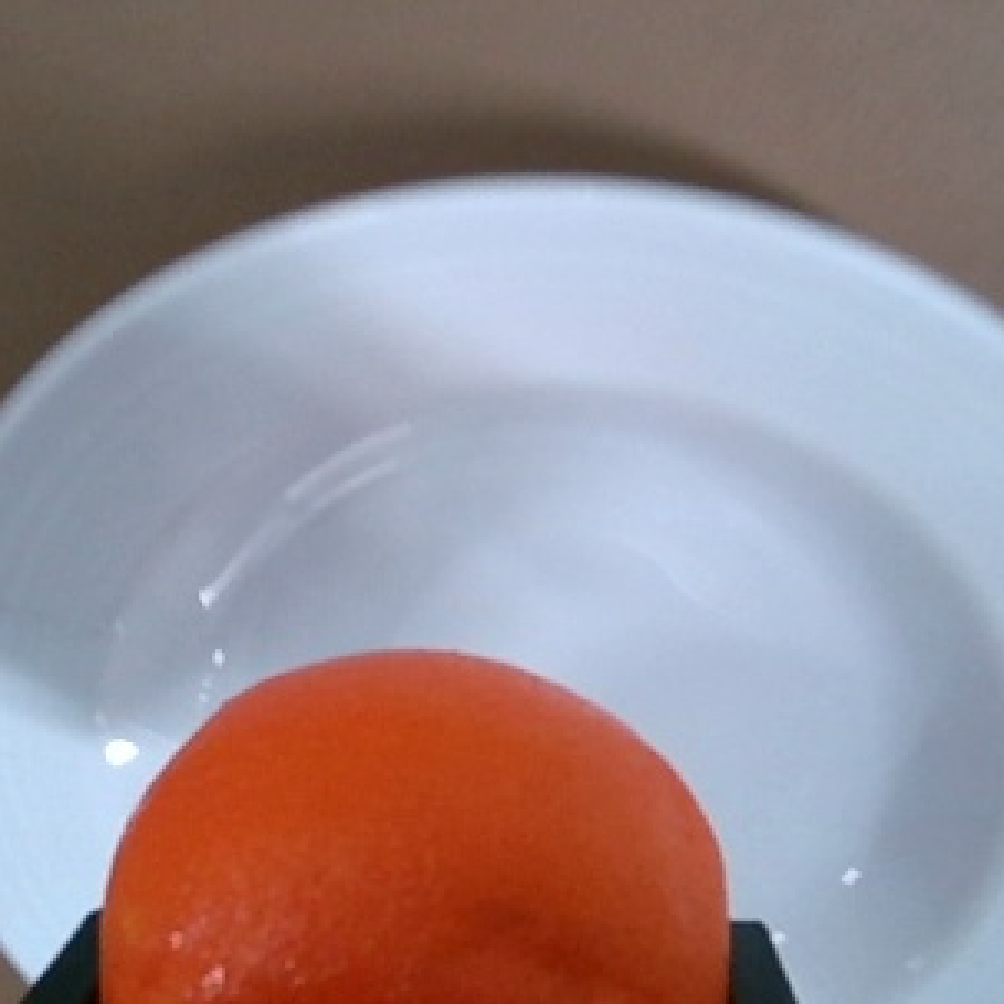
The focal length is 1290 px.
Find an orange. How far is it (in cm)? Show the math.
Location: (412, 932)
Edges: (104, 980), (727, 980)
Span in the image = 727 - 104 = 623 px
Actual span ~ 6.3 cm
Depth = focal length * actual span / span in the image = 1290 * 6.3 / 623 = 13.0 cm
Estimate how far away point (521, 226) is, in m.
0.17
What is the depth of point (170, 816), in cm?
13.3
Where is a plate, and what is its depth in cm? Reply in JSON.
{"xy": [670, 448], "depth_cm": 20.0}
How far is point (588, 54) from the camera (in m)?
0.18
